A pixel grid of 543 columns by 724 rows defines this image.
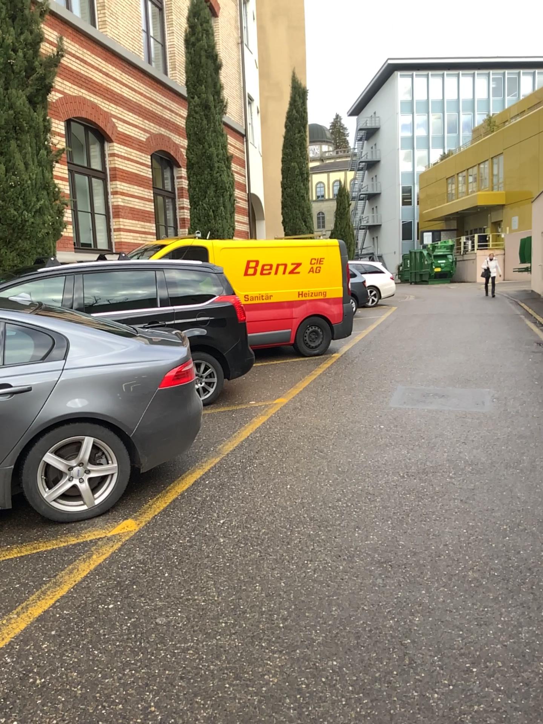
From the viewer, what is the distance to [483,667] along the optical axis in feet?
7.52

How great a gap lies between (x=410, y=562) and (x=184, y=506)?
1.51m

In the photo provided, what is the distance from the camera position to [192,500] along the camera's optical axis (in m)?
3.98

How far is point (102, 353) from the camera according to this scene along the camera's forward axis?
4.03m

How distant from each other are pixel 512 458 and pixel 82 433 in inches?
121

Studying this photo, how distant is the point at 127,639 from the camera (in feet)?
8.31

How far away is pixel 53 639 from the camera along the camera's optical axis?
255 cm

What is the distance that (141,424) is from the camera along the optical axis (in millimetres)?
3861

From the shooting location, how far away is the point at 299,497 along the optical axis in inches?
157

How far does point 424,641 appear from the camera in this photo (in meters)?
2.45

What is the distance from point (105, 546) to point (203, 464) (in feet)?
4.51

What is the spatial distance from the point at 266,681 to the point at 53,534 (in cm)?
179

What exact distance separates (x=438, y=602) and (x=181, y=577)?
125cm

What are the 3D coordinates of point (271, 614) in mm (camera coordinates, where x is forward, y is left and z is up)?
(2674, -5, -1158)

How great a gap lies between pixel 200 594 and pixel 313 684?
80cm

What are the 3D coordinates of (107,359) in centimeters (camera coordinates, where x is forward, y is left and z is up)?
(391, 106, -3)

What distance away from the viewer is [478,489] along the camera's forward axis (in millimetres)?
3977

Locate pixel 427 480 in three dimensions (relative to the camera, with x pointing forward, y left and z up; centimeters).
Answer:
(417, -109, -88)
